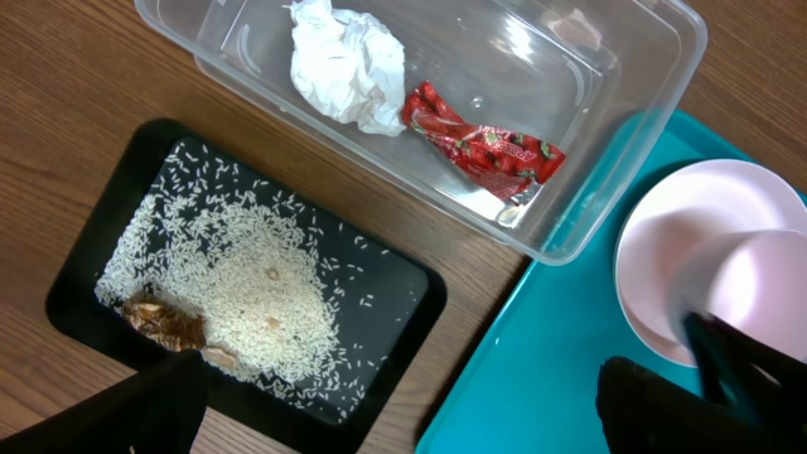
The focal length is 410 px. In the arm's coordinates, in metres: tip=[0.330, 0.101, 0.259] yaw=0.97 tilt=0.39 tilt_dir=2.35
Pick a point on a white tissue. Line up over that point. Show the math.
White tissue: at (348, 51)
Going straight down, the gripper lands at: (380, 244)
Error right in the picture ≈ -0.026 m
Error up in the picture ≈ 0.149 m
Picture right, in the arm's axes = (cos(yaw), sin(yaw)) = (cos(0.97), sin(0.97)) = (0.565, 0.825)
Picture up, in the arm's axes = (-sin(yaw), cos(yaw)) = (-0.825, 0.565)
Move = error right × picture right + error up × picture up = -0.026 × (0.565, 0.825) + 0.149 × (-0.825, 0.565) = (-0.138, 0.063) m
Goal = tip + move = (0.330, 0.101) + (-0.138, 0.063) = (0.192, 0.164) m
Distance to move = √((-0.138)² + 0.063²) = 0.152 m
Already lined up (within 0.02 m)? 0.152 ≥ 0.02, so no
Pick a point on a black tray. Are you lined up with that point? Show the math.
Black tray: at (387, 328)
Going straight down, the gripper lands at: (380, 244)
Error right in the picture ≈ 0.007 m
Error up in the picture ≈ -0.075 m
Picture right, in the arm's axes = (cos(yaw), sin(yaw)) = (cos(0.97), sin(0.97)) = (0.565, 0.825)
Picture up, in the arm's axes = (-sin(yaw), cos(yaw)) = (-0.825, 0.565)
Move = error right × picture right + error up × picture up = 0.007 × (0.565, 0.825) + (-0.075) × (-0.825, 0.565) = (0.066, -0.037) m
Goal = tip + move = (0.330, 0.101) + (0.066, -0.037) = (0.396, 0.064) m
Distance to move = √(0.066² + (-0.037)²) = 0.076 m
Lined up (within 0.02 m)? 0.076 ≥ 0.02, so no
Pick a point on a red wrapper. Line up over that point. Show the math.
Red wrapper: at (506, 159)
Going straight down, the gripper lands at: (380, 244)
Error right in the picture ≈ 0.092 m
Error up in the picture ≈ 0.071 m
Picture right, in the arm's axes = (cos(yaw), sin(yaw)) = (cos(0.97), sin(0.97)) = (0.565, 0.825)
Picture up, in the arm's axes = (-sin(yaw), cos(yaw)) = (-0.825, 0.565)
Move = error right × picture right + error up × picture up = 0.092 × (0.565, 0.825) + 0.071 × (-0.825, 0.565) = (-0.007, 0.116) m
Goal = tip + move = (0.330, 0.101) + (-0.007, 0.116) = (0.323, 0.217) m
Distance to move = √((-0.007)² + 0.116²) = 0.116 m
Already lined up (within 0.02 m)? 0.116 ≥ 0.02, so no
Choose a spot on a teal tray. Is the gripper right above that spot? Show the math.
Teal tray: at (517, 409)
Going straight down, the gripper lands at: (380, 244)
Error right in the picture ≈ 0.127 m
Error up in the picture ≈ -0.154 m
Picture right, in the arm's axes = (cos(yaw), sin(yaw)) = (cos(0.97), sin(0.97)) = (0.565, 0.825)
Picture up, in the arm's axes = (-sin(yaw), cos(yaw)) = (-0.825, 0.565)
Move = error right × picture right + error up × picture up = 0.127 × (0.565, 0.825) + (-0.154) × (-0.825, 0.565) = (0.199, 0.018) m
Goal = tip + move = (0.330, 0.101) + (0.199, 0.018) = (0.529, 0.119) m
Distance to move = √(0.199² + 0.018²) = 0.200 m
Lined up (within 0.02 m)? 0.200 ≥ 0.02, so no
